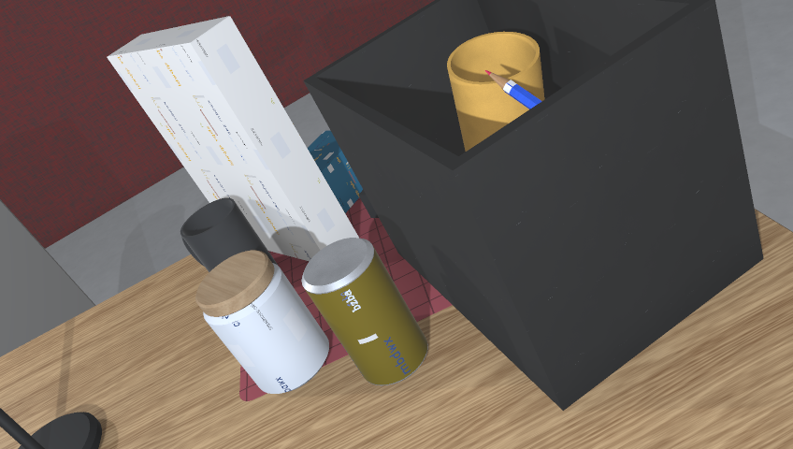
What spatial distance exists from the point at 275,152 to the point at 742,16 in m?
2.547

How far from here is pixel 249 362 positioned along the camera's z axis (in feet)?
2.043

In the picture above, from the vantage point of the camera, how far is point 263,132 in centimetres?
70.9

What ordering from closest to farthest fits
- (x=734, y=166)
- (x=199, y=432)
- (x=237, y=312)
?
(x=734, y=166) → (x=237, y=312) → (x=199, y=432)

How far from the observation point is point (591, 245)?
0.454 meters

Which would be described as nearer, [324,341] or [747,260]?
[747,260]

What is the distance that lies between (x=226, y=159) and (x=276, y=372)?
0.268 metres

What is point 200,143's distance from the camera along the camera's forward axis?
2.594 ft

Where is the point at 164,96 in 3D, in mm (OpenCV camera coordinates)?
(-261, -143, 767)

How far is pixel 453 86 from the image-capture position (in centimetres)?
57.1

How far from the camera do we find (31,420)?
80.7cm

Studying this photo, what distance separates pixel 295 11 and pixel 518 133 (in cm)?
380.1

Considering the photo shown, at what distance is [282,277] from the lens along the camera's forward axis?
0.622 meters

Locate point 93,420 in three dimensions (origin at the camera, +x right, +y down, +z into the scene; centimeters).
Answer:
(-32.0, 20.7, 72.4)

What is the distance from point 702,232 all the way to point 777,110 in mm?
1912

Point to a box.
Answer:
(233,133)

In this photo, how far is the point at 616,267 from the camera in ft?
1.543

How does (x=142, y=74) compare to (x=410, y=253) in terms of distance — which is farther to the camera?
(x=142, y=74)

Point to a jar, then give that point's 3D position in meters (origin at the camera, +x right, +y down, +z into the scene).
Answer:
[263, 322], at (-0.117, 0.086, 0.599)
